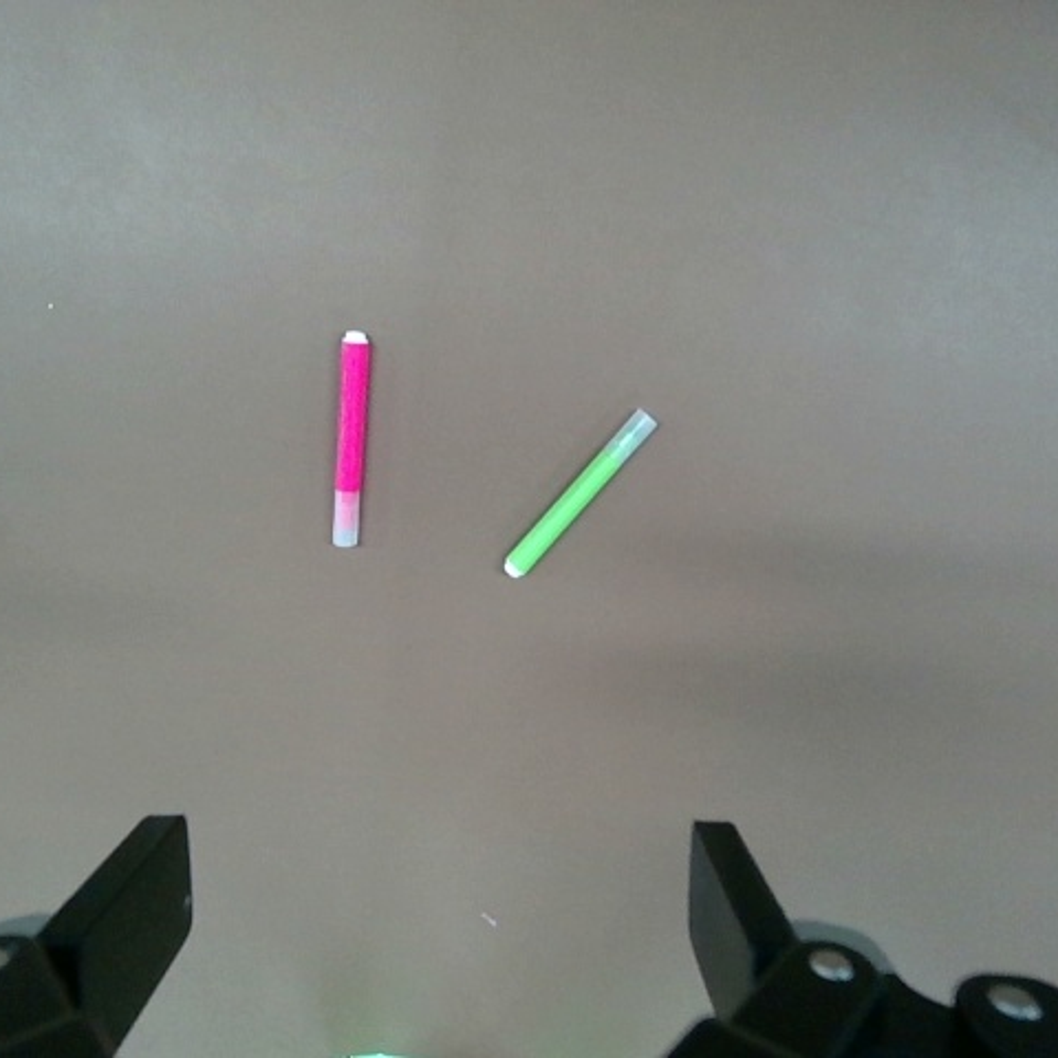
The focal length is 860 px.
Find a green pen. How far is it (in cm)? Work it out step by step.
Location: (596, 474)
Endpoints: (508, 574), (650, 414)
Span in pixels = sqrt((650 - 508)^2 + (574 - 414)^2) = 214 px
Real span: about 13.4 cm
Distance from the camera = focal length * real span / span in pixels = 860 * 13.4 / 214 = 53.9 cm
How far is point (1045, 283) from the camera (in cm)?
51.5
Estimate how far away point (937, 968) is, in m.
0.634
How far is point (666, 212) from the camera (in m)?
0.503
